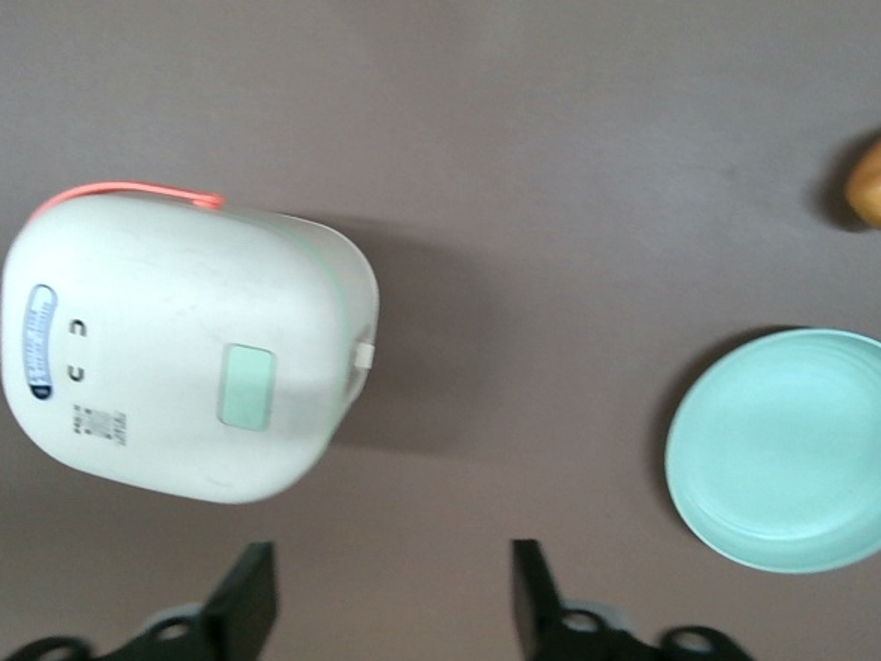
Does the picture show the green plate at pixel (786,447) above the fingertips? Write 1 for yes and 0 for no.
1

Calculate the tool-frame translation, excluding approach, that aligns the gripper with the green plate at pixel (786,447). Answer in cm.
28.5 right; 6.1 down

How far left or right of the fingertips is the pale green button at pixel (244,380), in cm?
8.9 left

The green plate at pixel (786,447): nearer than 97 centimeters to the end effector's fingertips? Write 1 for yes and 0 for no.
1

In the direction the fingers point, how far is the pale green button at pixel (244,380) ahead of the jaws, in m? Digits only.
0.148

